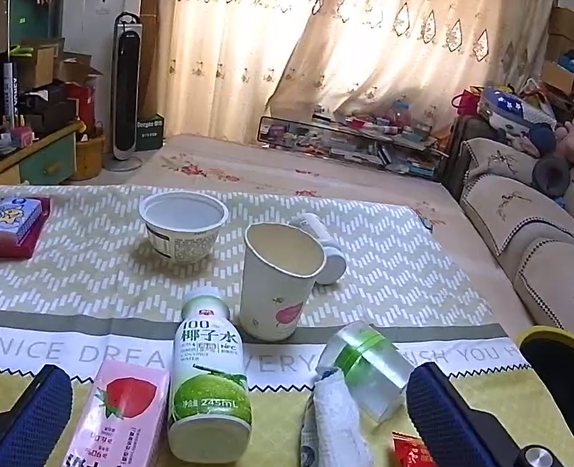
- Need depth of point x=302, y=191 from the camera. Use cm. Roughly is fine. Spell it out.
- two hundred seven centimetres
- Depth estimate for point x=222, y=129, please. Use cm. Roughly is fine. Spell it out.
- two hundred ninety-five centimetres
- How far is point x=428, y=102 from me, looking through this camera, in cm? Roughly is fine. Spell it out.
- two hundred eighty-three centimetres
